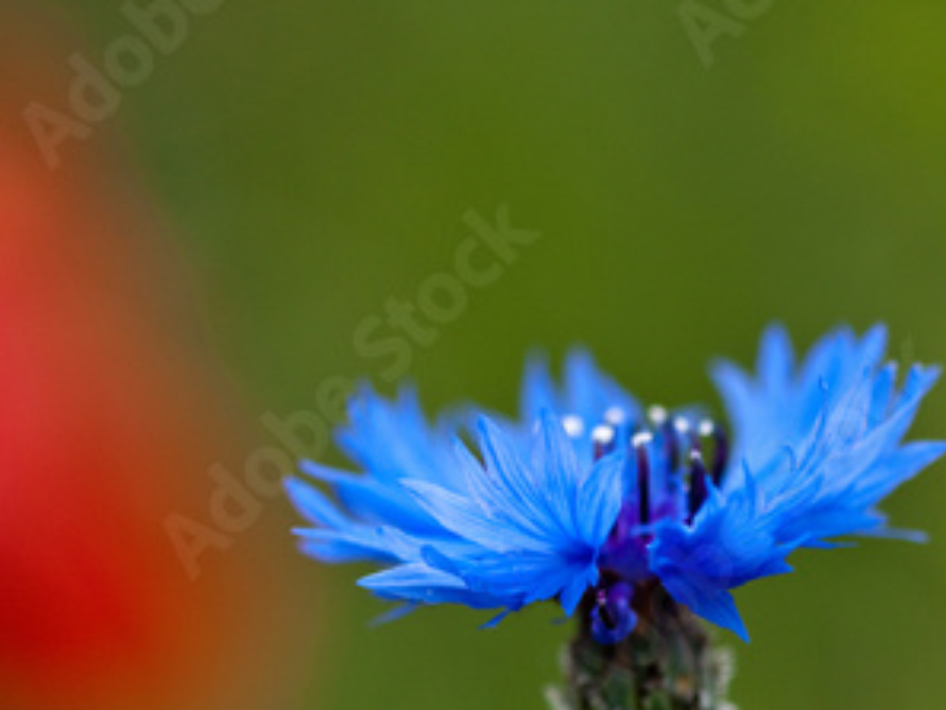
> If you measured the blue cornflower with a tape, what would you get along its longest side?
39 millimetres
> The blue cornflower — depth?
193 millimetres
